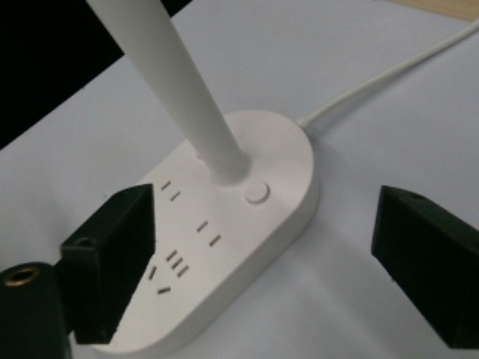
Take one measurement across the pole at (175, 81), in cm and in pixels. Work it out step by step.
Actual size ≈ 2.0 cm
Edge pixels: (157, 95), (196, 67)
Size in the image = sqrt((196 - 157)^2 + (95 - 67)^2) = 48 px
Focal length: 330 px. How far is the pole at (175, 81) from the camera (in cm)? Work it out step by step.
Depth = focal length * actual size / size in the image = 330 * 2.0 / 48 = 13.8 cm
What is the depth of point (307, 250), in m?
0.193
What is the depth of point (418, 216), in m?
0.079
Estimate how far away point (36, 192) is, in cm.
31.5
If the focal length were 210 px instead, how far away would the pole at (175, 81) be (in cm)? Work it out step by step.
Depth = focal length * actual size / size in the image = 210 * 2.0 / 48 = 8.8 cm
